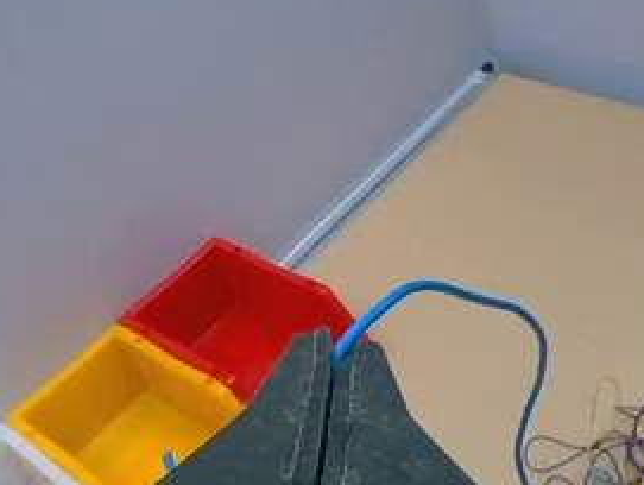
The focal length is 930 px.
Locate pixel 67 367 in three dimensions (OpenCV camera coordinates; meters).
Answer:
(-0.207, 0.102, 0.772)

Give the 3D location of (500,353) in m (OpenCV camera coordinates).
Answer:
(0.152, 0.094, 0.782)

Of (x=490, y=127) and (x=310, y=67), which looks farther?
(x=490, y=127)

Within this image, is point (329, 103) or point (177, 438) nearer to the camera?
point (177, 438)

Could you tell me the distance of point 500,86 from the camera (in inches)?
41.85

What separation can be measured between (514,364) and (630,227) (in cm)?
19.3

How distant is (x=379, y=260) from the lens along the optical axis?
0.898 m

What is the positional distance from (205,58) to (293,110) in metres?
0.126

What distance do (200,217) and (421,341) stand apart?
22.5cm

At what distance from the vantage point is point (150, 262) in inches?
31.83

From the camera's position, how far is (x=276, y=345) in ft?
2.764

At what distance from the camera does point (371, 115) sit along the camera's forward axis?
38.36 inches

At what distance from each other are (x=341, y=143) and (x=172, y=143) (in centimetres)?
22.1

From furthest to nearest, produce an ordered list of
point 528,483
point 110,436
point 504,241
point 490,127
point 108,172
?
1. point 490,127
2. point 504,241
3. point 110,436
4. point 108,172
5. point 528,483

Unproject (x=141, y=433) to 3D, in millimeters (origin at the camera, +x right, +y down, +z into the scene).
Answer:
(-152, 163, 798)

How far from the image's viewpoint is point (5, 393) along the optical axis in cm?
74.0

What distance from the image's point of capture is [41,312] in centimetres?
74.1

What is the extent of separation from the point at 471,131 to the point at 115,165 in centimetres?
42.5

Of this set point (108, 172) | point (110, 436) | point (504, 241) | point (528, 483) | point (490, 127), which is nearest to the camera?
point (528, 483)

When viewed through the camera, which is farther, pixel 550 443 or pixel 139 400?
pixel 139 400

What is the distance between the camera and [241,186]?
862 millimetres

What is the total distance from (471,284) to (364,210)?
0.160 meters

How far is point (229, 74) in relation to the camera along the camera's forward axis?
0.809 metres
